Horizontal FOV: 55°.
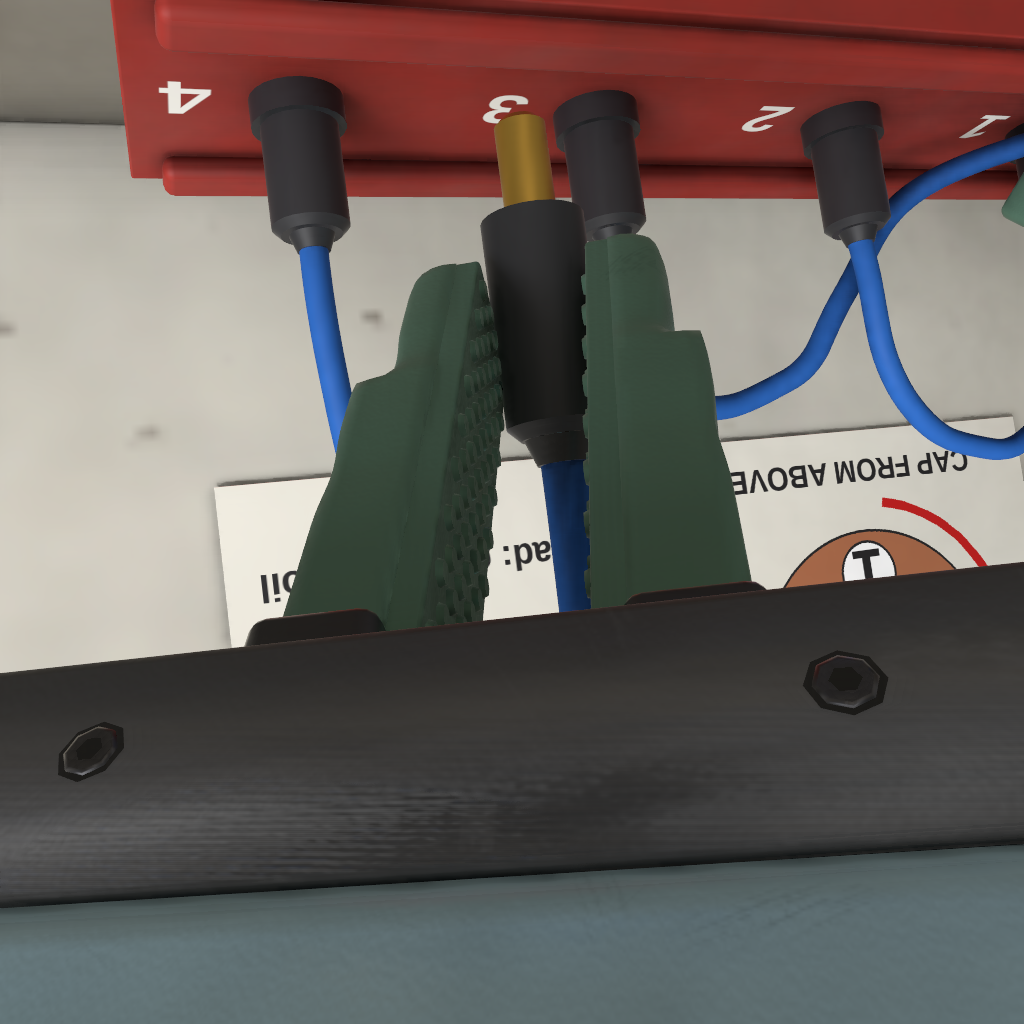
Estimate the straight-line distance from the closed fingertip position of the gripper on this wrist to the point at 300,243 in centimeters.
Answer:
10.6

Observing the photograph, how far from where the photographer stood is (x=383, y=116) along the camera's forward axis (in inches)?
9.96

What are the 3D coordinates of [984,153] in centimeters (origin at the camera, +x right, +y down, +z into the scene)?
(14.3, -10.9, 29.7)

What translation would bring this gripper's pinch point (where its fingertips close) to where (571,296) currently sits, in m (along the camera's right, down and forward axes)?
(0.004, 0.000, -0.006)

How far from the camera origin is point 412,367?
0.123 m

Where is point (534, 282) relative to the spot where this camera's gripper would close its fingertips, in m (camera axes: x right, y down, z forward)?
(-0.002, -0.002, -0.007)

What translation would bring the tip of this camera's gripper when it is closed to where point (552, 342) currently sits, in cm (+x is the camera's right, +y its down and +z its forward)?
(0.1, 0.7, -0.8)

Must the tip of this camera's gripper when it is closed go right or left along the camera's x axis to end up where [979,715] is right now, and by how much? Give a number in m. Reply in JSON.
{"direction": "right", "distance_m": 0.022}

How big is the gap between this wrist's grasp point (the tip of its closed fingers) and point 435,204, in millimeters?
361

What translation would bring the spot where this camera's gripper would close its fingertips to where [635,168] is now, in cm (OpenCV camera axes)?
(2.8, -6.0, 10.9)

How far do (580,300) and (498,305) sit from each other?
1.2 cm

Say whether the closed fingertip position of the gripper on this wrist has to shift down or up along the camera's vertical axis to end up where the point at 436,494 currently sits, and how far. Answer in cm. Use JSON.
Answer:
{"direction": "down", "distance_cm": 2.9}

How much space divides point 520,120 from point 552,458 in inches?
2.03

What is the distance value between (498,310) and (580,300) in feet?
0.040

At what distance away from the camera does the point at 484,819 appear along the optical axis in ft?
0.188

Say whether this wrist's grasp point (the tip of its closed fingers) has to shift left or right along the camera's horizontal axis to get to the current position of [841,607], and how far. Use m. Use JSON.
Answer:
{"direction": "right", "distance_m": 0.017}

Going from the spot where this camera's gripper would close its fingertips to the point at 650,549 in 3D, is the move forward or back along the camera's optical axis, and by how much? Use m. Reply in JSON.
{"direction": "back", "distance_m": 0.061}

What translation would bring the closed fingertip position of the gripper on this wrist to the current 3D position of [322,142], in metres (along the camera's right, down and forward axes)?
(-0.050, -0.056, 0.082)

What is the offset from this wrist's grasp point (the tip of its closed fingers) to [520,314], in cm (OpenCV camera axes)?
(-0.4, 0.2, -0.7)

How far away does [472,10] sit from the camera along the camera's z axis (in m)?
0.212
